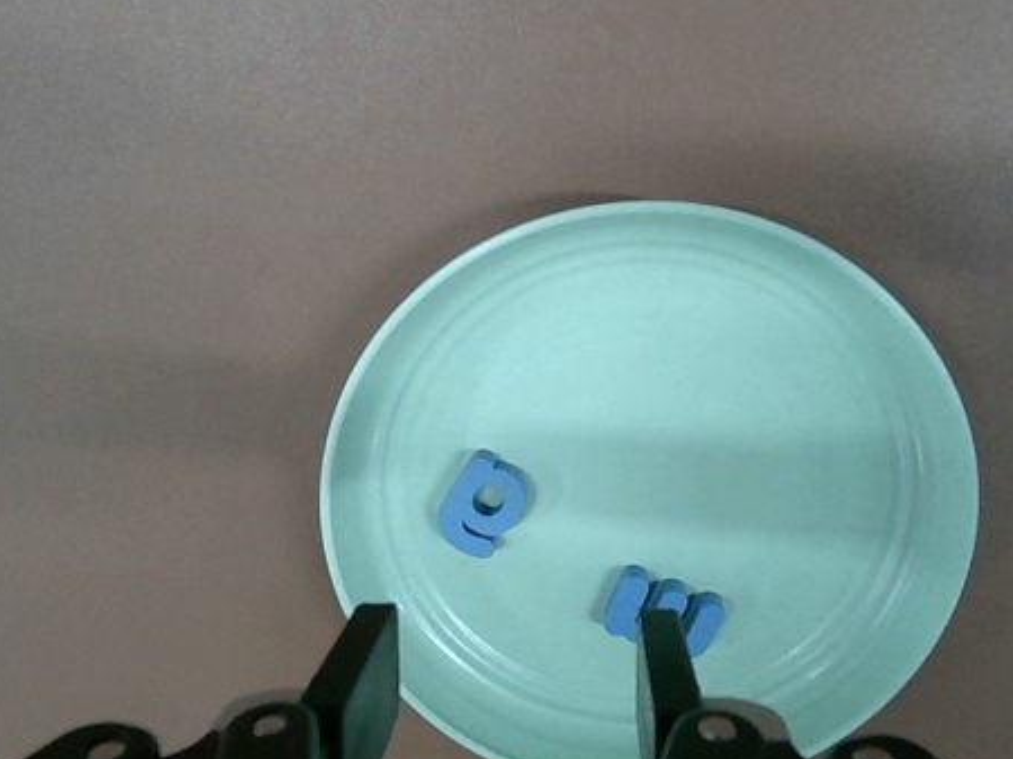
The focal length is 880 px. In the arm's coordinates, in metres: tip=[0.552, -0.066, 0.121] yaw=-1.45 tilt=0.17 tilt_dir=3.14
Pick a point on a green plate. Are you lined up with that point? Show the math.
Green plate: at (725, 413)
Going straight down, the gripper lands at: (545, 444)
Error right in the picture ≈ 0.058 m
Error up in the picture ≈ 0.010 m
Picture right, in the arm's axes = (cos(yaw), sin(yaw)) = (cos(-1.45), sin(-1.45)) = (0.121, -0.993)
Picture up, in the arm's axes = (-sin(yaw), cos(yaw)) = (0.993, 0.121)
Move = error right · picture right + error up · picture up = 0.058 · (0.121, -0.993) + 0.010 · (0.993, 0.121) = (0.017, -0.056) m
New position = tip + move = (0.552, -0.066) + (0.017, -0.056) = (0.569, -0.122) m
Length of the move = √(0.017² + (-0.056)²) = 0.059 m
Lined up (within 0.02 m)? 0.059 ≥ 0.02, so no
